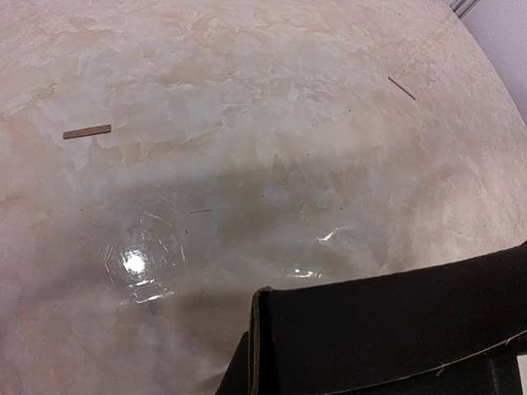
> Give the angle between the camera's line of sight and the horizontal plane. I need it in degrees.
64°
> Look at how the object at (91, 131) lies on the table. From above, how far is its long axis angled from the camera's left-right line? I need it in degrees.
16°
